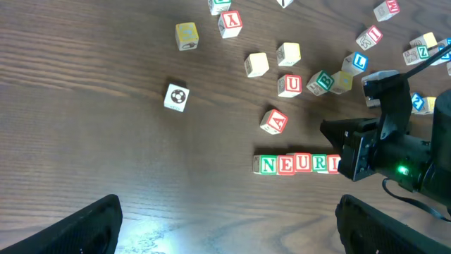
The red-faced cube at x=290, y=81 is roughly 39 mm across.
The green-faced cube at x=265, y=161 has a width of 37 mm.
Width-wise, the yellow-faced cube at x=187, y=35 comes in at 34 mm.
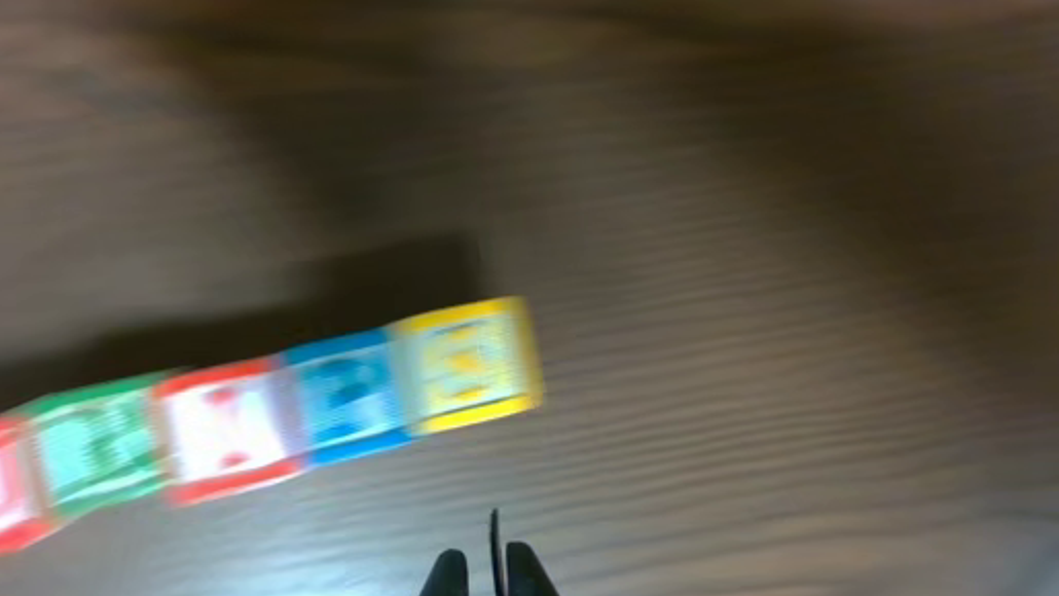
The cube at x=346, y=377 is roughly 24 mm across.
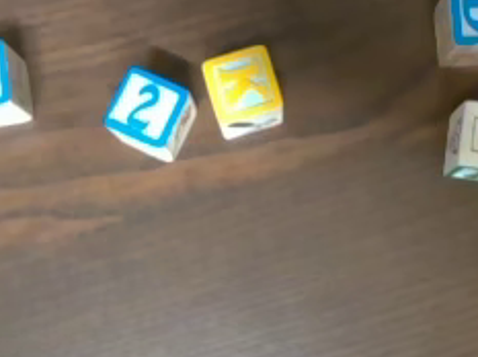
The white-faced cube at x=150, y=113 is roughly 35 mm across.
